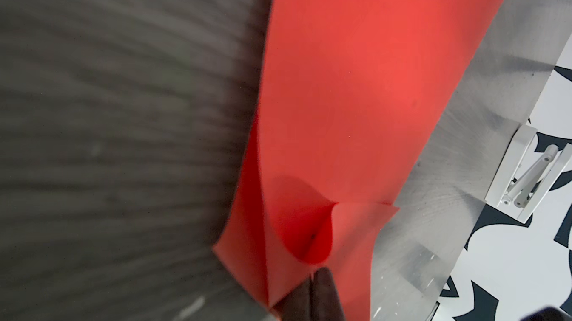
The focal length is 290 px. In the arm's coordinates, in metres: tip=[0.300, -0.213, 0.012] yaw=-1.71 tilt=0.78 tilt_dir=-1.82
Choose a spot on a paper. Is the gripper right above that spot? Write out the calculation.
Paper: pixel (376, 34)
Where the gripper would land: (297, 280)
Offset right in the image ≈ 0.024 m
Offset up in the image ≈ 0.074 m
Image right, in the arm's axes = (cos(yaw), sin(yaw)) = (cos(-1.71), sin(-1.71)) = (-0.139, -0.990)
Image up, in the arm's axes = (-sin(yaw), cos(yaw)) = (0.990, -0.139)
Move = offset right * image right + offset up * image up = 0.024 * (-0.139, -0.990) + 0.074 * (0.990, -0.139) = (0.070, -0.034) m
Target = tip + move = (0.300, -0.213) + (0.070, -0.034) = (0.370, -0.247) m
Distance to move = sqrt(0.070^2 + (-0.034)^2) = 0.078 m
Lined up (within 0.02 m)? 0.078 >= 0.02, so no
